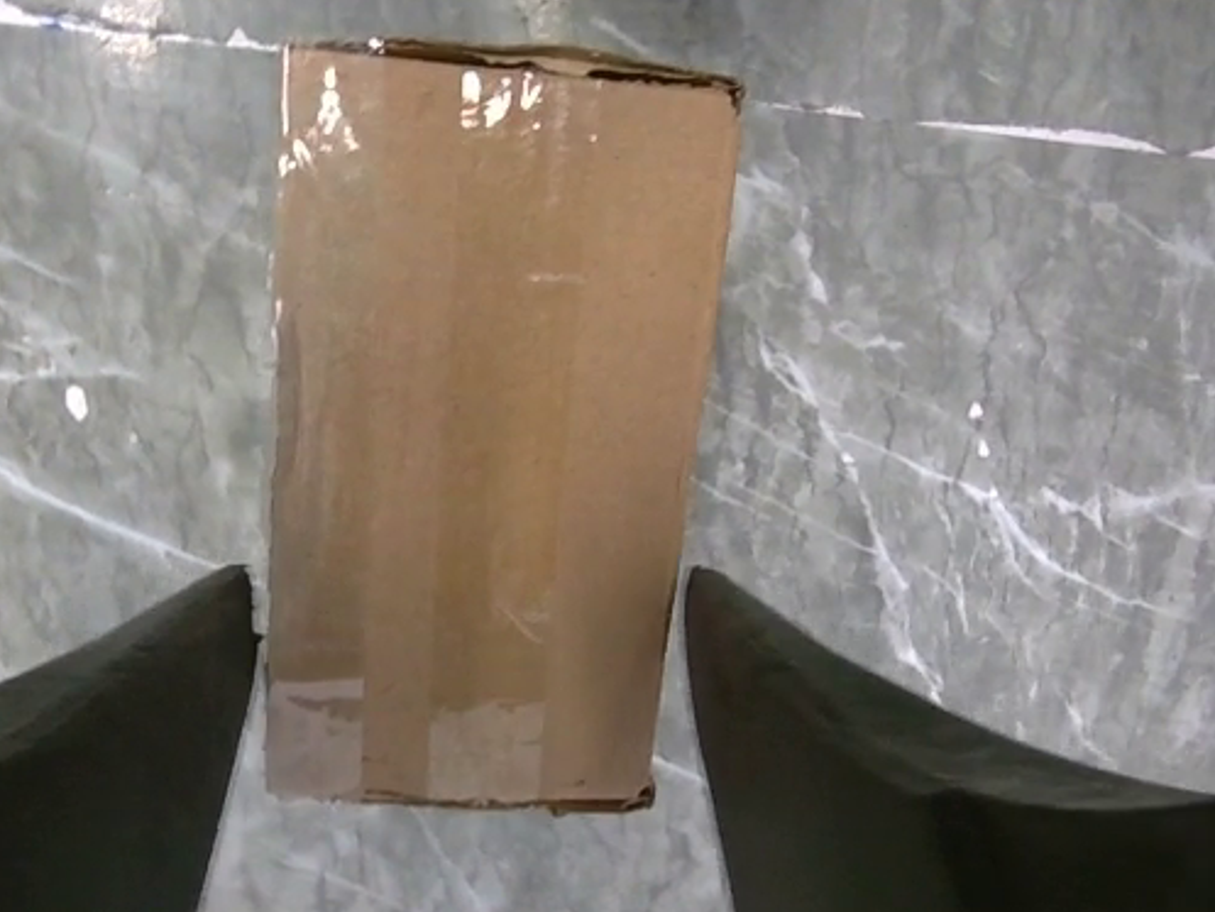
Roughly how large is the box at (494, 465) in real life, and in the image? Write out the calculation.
True size ~ 10.8 cm
Opposite edges: (478, 805), (514, 51)
Apparent size = sqrt((514 - 478)**2 + (805 - 51)**2) = 755 px
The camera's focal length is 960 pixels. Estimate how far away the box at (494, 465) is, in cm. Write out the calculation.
Depth = focal length * true size / apparent size = 960 * 10.8 / 755 = 13.7 cm
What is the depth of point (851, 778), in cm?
7.5
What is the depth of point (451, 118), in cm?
12.2
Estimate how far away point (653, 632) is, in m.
0.14
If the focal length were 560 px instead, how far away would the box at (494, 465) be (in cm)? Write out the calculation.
Depth = focal length * true size / apparent size = 560 * 10.8 / 755 = 8.0 cm
